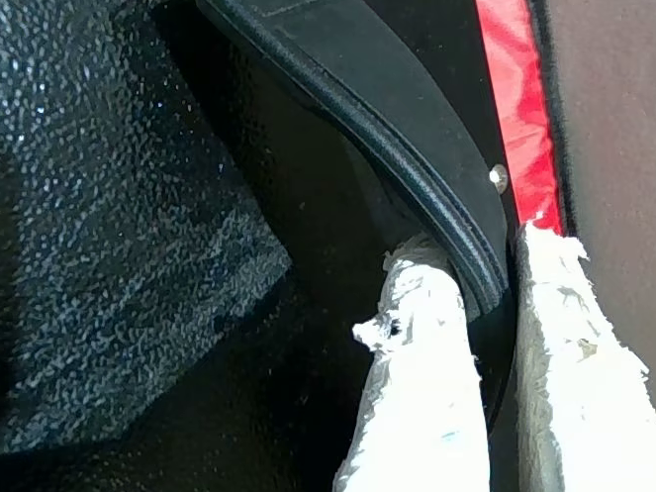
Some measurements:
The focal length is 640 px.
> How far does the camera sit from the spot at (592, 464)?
Looks like 7.4 centimetres.
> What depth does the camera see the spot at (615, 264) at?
Roughly 35.9 centimetres from the viewpoint.
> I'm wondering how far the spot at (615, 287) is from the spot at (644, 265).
Close to 2.6 centimetres.
